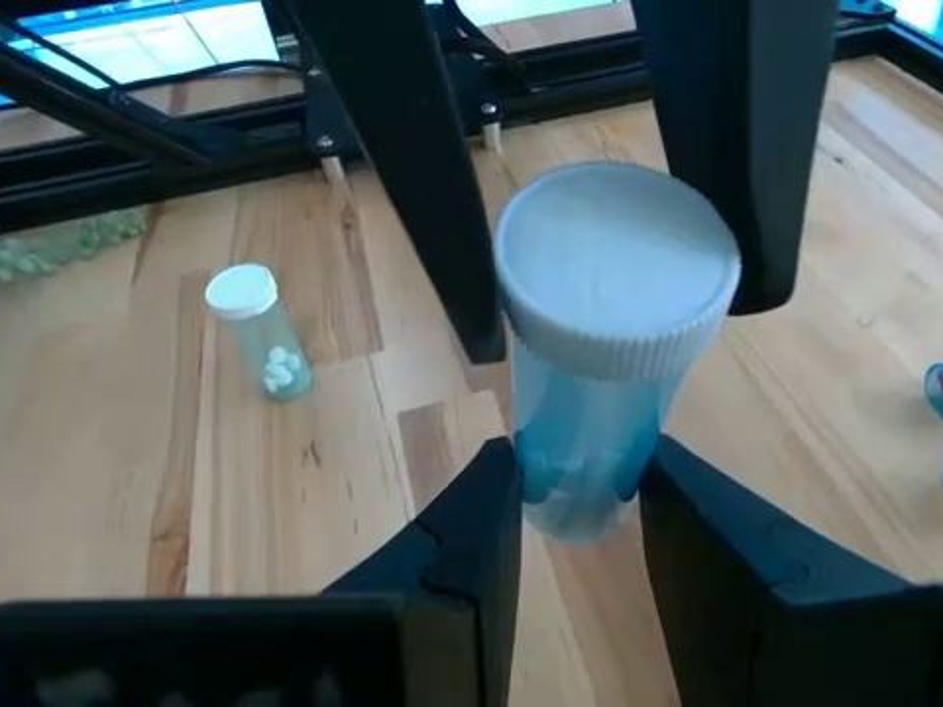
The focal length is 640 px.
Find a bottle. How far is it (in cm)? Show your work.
Pixel: (242, 291)
Edges: (238, 347), (287, 317)
Apparent size = sqrt((287 - 238)**2 + (347 - 317)**2) = 57 px
Real size ~ 2.3 cm
Distance = focal length * real size / apparent size = 640 * 2.3 / 57 = 25.8 cm
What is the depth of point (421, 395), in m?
0.288
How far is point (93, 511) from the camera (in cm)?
25.7
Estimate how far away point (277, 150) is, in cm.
40.6
